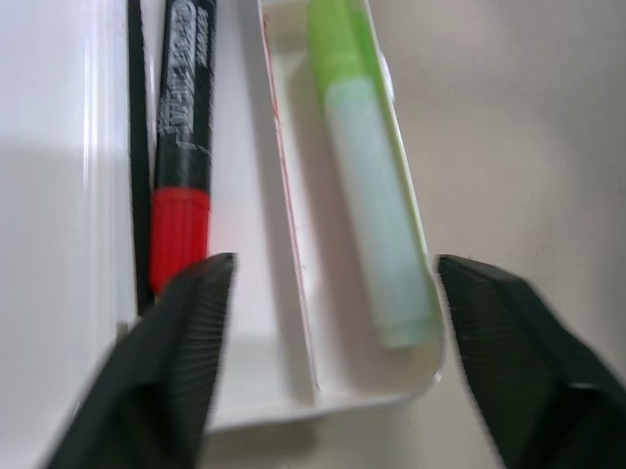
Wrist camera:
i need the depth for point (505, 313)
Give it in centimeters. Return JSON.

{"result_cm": 7.2}

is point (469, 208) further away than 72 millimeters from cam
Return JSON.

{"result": true}

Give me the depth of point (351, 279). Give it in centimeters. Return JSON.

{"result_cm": 12.3}

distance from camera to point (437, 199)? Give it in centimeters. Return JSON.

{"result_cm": 13.0}

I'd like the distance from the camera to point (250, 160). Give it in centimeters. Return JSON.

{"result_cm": 13.4}

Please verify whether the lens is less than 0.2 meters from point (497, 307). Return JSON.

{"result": true}

